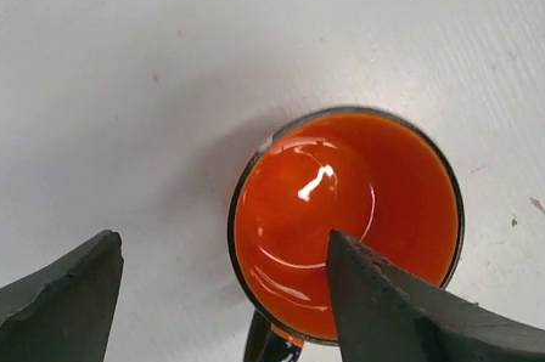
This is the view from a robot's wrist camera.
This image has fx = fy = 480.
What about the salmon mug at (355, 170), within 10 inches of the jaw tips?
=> yes
